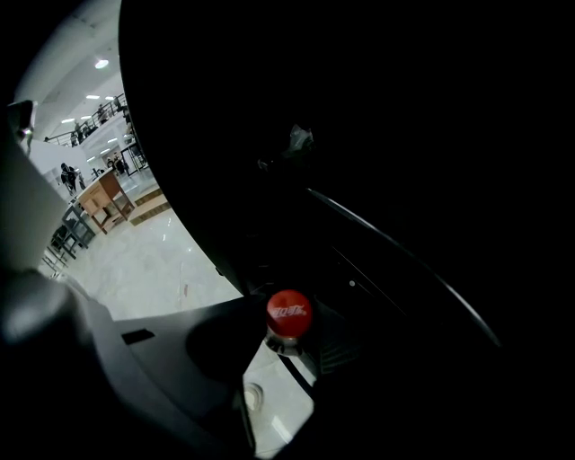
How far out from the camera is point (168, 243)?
98.0 centimetres

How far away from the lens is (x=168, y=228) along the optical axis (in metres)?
1.125

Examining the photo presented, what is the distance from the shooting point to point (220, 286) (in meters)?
0.731

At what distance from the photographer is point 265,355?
0.490 metres

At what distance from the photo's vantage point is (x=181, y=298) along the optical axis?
2.171 feet

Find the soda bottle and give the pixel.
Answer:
(289, 314)

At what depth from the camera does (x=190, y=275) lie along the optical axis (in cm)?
77.5
